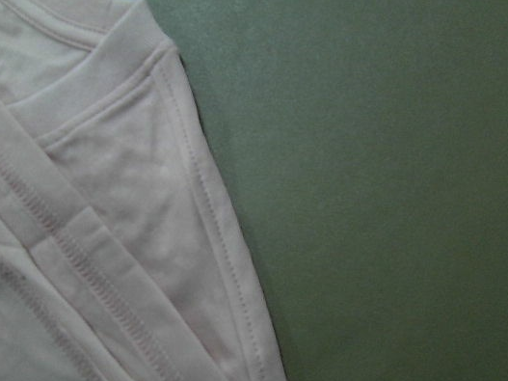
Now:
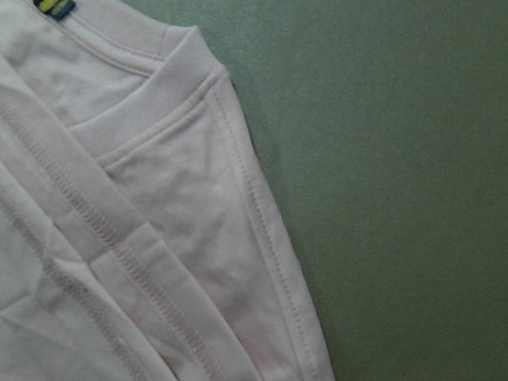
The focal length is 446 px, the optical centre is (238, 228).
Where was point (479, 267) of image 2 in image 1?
[437, 255]
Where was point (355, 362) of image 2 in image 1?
[305, 355]
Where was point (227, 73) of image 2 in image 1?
[175, 48]
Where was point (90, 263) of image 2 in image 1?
[29, 249]
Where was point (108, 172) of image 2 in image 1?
[48, 152]
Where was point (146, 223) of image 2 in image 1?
[88, 207]
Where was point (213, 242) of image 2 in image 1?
[158, 228]
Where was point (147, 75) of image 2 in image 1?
[90, 50]
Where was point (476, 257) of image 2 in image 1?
[434, 243]
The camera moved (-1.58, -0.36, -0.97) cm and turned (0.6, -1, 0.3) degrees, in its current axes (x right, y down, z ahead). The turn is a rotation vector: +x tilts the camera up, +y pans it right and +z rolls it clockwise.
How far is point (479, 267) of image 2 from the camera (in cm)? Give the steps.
Match in image 1: (437, 255)
Lens distortion: small
With the camera's turn undone = (437, 255) rotated by (-0.6, 1, -0.3) degrees = (447, 259)
Disparity in x = 447 - 479 = -32 px
Pixels from centre = 447 - 238 = 209 px
Depth = (focal length · move right - pixels from centre · move ahead) / disparity = (446 · (-1.58) - 209 · (-0.97)) / (-32) = (-704.68 - (-202.73)) / (-32) = -501.95 / (-32) = 15.7 cm
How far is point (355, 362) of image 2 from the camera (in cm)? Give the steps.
Match in image 1: (305, 355)
Lens distortion: small
With the camera's turn undone = (305, 355) rotated by (-0.6, 1, -0.3) degrees = (314, 360)
Disparity in x = 314 - 355 = -41 px
Pixels from centre = 314 - 238 = 76 px
Depth = (focal length · move right - pixels from centre · move ahead) / disparity = (446 · (-1.58) - 76 · (-0.97)) / (-41) = (-704.68 - (-73.72)) / (-41) = -630.96 / (-41) = 15.4 cm
